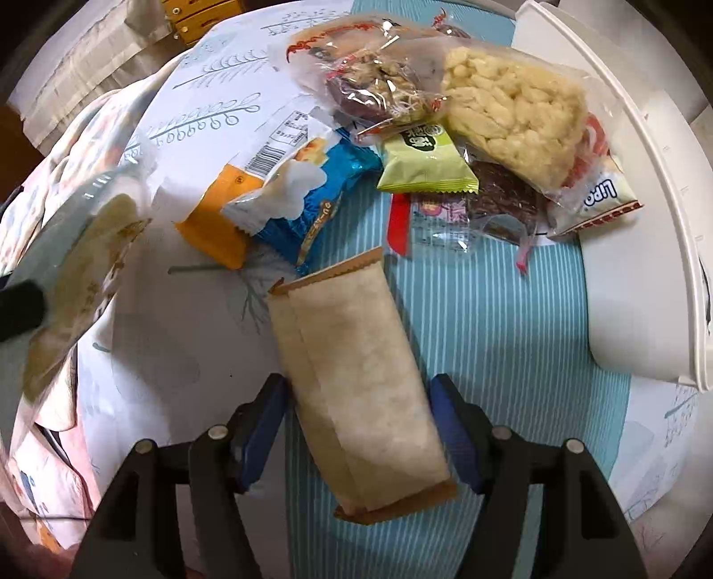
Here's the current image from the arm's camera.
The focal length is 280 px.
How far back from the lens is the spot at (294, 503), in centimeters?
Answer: 11.9 cm
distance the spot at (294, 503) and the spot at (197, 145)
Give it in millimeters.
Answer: 246 mm
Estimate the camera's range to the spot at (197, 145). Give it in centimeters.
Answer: 15.2 cm
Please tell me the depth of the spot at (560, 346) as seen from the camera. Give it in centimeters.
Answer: 12.3 cm
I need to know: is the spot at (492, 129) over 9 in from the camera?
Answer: no
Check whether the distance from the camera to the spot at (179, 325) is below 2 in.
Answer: no
